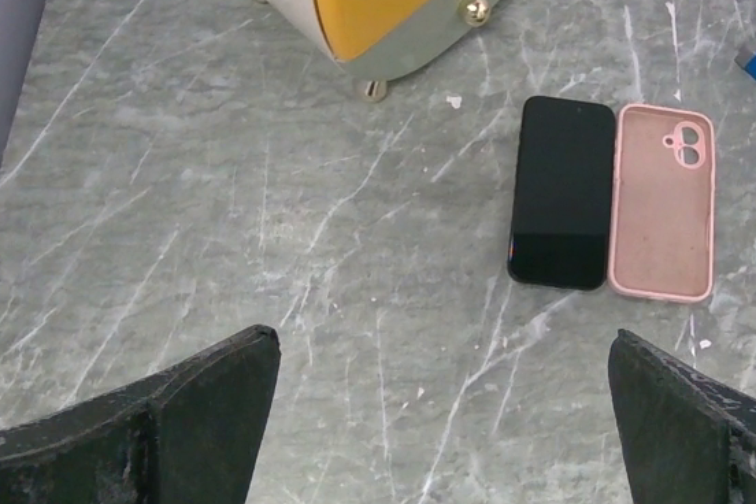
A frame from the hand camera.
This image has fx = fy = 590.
Seen from the wrist camera, the pink phone case near (x=666, y=165) is offset from the fingertips by 16 cm right.
